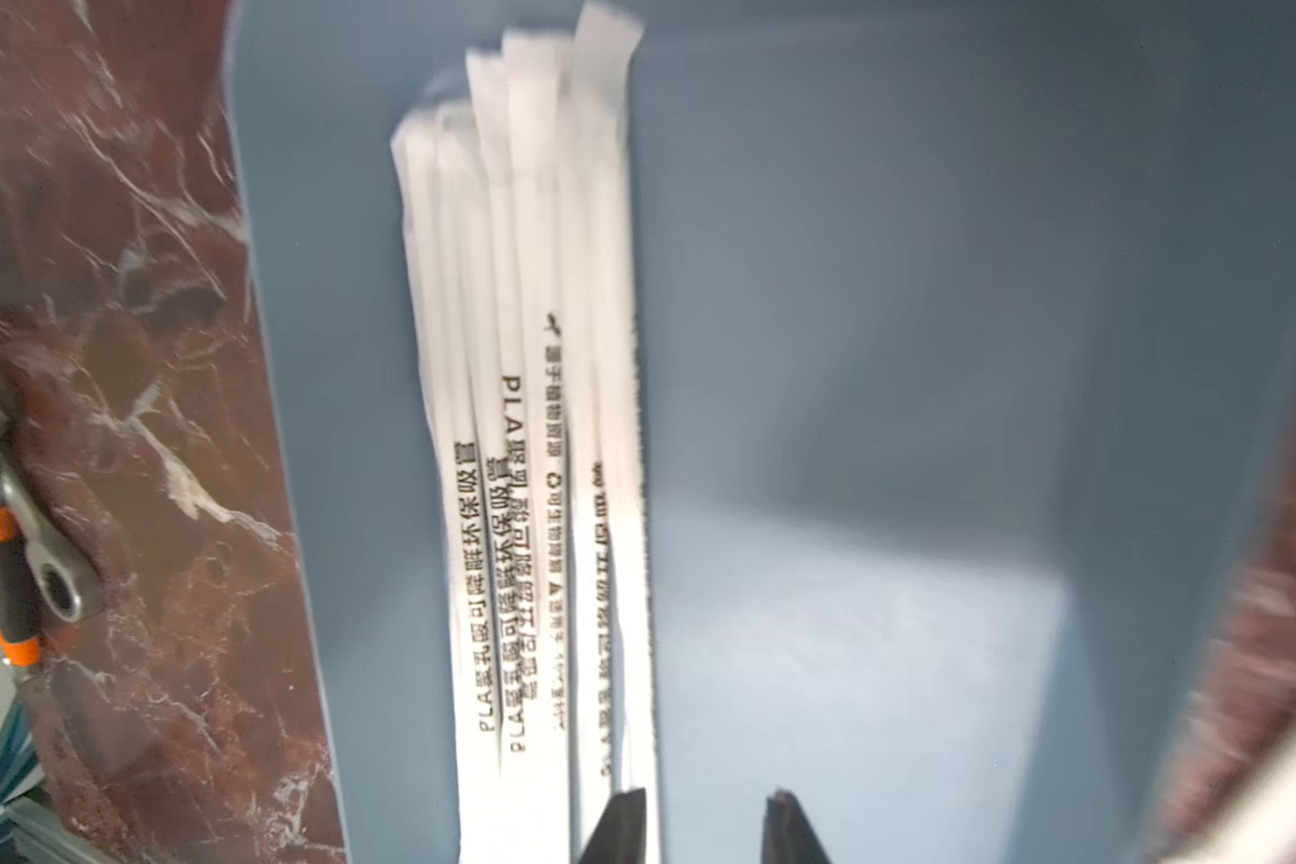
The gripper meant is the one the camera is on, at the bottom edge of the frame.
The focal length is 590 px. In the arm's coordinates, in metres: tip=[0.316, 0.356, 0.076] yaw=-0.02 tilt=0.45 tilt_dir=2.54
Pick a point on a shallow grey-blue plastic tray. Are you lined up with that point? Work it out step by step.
Shallow grey-blue plastic tray: at (990, 193)
Going straight down, the gripper lands at: (794, 644)
Offset right in the picture: about 0.035 m
Offset up in the picture: about 0.098 m
Picture right, in the arm's axes = (cos(yaw), sin(yaw)) = (cos(-0.02), sin(-0.02)) = (1.000, -0.020)
Picture up, in the arm's axes = (-sin(yaw), cos(yaw)) = (0.020, 1.000)
Move = offset right * picture right + offset up * picture up = 0.035 * (1.000, -0.020) + 0.098 * (0.020, 1.000) = (0.037, 0.097) m
New position = tip + move = (0.316, 0.356) + (0.037, 0.097) = (0.353, 0.453) m
Length of the move = sqrt(0.037^2 + 0.097^2) = 0.104 m
Lined up (within 0.02 m)? 0.104 >= 0.02, so no
